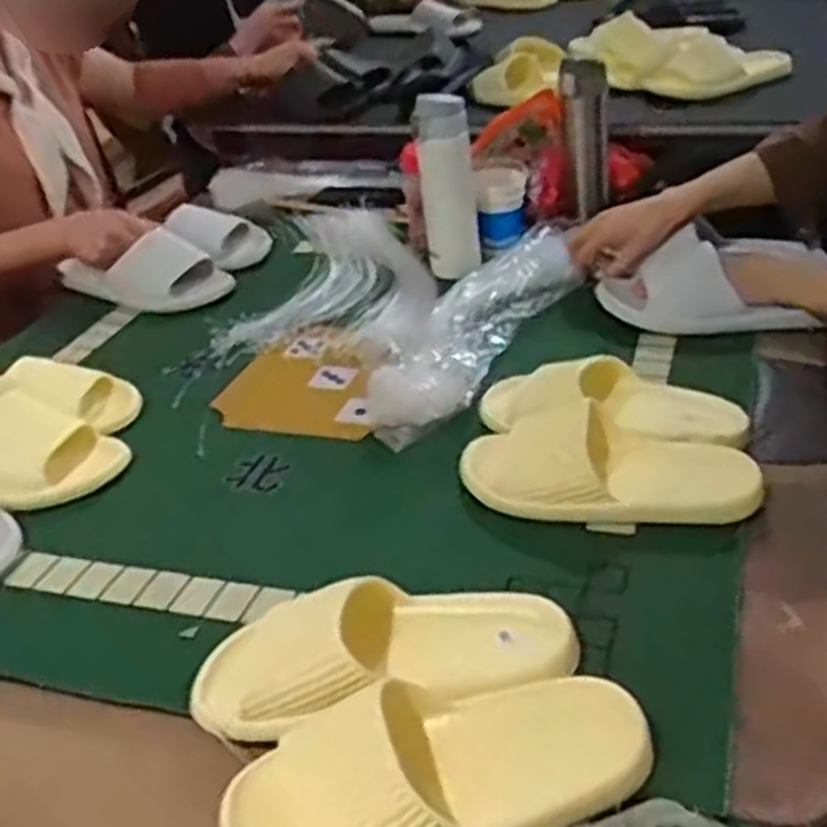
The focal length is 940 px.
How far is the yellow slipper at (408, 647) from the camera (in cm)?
64.0
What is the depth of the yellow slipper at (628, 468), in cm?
80.1
